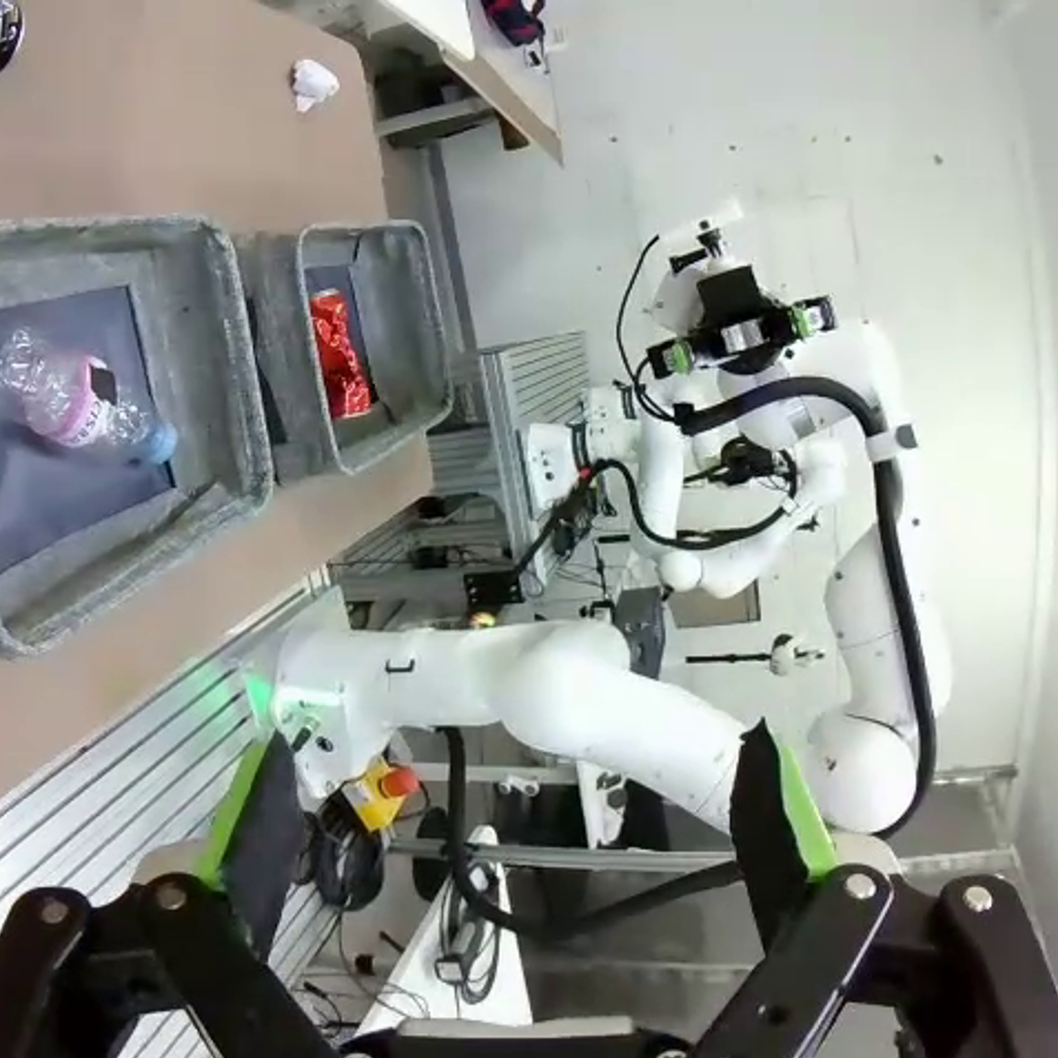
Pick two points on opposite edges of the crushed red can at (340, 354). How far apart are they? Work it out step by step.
Actual span ≈ 12.2 cm
Opposite edges: (327, 292), (353, 415)
Span in the image = sqrt((353 - 327)^2 + (415 - 292)^2) = 126 px
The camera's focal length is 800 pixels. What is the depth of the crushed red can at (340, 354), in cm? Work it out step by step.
Distance from the camera = focal length * actual span / span in the image = 800 * 12.2 / 126 = 77.5 cm
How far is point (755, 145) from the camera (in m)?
3.00
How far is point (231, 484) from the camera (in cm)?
59.9
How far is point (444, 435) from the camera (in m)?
2.63
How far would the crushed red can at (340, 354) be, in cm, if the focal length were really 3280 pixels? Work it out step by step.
Distance from the camera = focal length * actual span / span in the image = 3280 * 12.2 / 126 = 317.6 cm
